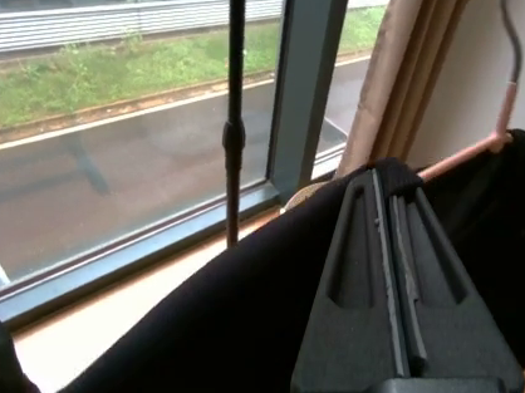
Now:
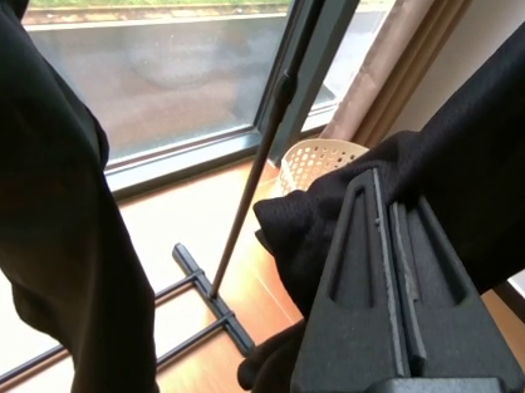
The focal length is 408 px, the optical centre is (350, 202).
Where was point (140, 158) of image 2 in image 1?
[157, 227]
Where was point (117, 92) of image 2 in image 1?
[124, 167]
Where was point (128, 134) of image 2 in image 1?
[147, 206]
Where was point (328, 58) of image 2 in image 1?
[321, 100]
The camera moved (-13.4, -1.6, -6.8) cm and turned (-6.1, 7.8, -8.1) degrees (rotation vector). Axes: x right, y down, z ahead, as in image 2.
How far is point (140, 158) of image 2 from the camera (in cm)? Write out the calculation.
In image 1: (157, 227)
Lens distortion: small
With the camera's turn undone = (157, 227) rotated by (6.1, -7.8, 8.1) degrees = (85, 150)
Parallax in x = 85 − 140 = -55 px
Pixels from centre = 85 − 350 = -265 px
Depth = (focal length × move right − pixels from centre × move ahead) / parallax = (408 × (-13.4) − (-265) × (-6.8)) / (-55) = (-5467.2 − 1802) / (-55) = -7269.2 / (-55) = 132.2 cm
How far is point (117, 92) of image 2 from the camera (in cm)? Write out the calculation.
In image 1: (124, 167)
Lens distortion: small
With the camera's turn undone = (124, 167) rotated by (6.1, -7.8, 8.1) degrees = (51, 78)
Parallax in x = 51 − 117 = -66 px
Pixels from centre = 51 − 350 = -299 px
Depth = (focal length × move right − pixels from centre × move ahead) / parallax = (408 × (-13.4) − (-299) × (-6.8)) / (-66) = (-5467.2 − 2033.2) / (-66) = -7500.4 / (-66) = 113.6 cm
